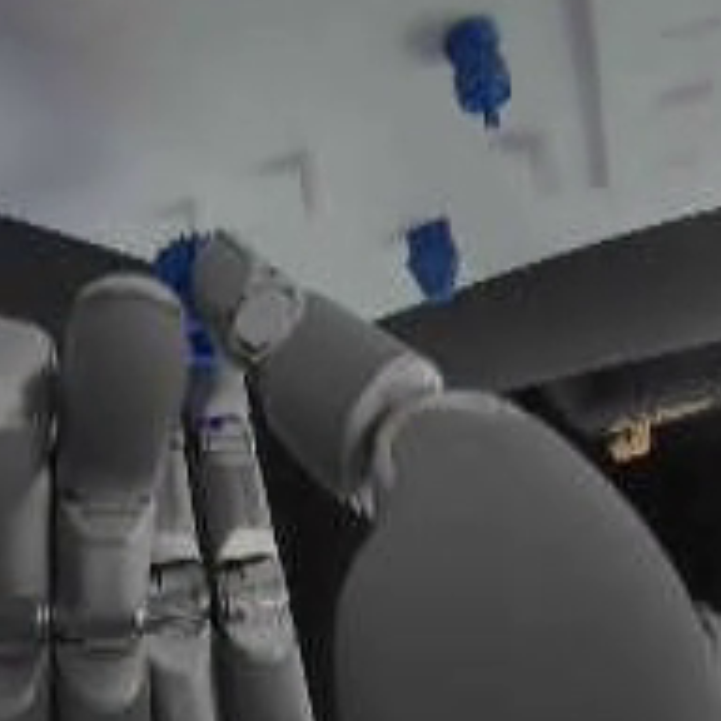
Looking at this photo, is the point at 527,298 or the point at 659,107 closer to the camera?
the point at 659,107

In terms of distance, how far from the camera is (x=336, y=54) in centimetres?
11.8

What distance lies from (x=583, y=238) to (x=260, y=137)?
165mm

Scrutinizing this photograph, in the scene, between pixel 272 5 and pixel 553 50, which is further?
pixel 553 50

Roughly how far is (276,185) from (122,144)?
0.172ft

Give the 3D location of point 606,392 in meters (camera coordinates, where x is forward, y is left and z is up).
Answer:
(1.188, -0.611, -0.045)

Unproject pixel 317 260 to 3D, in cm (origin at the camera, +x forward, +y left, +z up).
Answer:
(22.0, 1.8, 3.5)

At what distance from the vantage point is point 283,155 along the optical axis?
0.496ft

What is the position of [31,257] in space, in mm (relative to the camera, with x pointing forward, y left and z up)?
(168, 123, 37)

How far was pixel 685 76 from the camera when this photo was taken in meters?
0.128

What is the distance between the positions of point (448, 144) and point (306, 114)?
0.048 m

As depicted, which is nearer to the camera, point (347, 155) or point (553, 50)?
point (553, 50)

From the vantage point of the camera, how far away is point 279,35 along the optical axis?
0.110 metres

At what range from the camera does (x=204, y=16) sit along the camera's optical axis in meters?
0.100

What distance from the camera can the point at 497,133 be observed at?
157 mm

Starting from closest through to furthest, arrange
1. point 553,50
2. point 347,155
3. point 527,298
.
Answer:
point 553,50 → point 347,155 → point 527,298

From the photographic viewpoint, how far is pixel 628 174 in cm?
18.1

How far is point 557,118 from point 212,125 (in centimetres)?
10.3

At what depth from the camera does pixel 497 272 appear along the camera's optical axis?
0.869ft

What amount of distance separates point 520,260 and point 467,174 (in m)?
0.089

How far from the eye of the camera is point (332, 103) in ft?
0.442

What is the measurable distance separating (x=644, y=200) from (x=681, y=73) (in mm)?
80

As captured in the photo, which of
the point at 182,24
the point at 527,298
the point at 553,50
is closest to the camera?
the point at 182,24
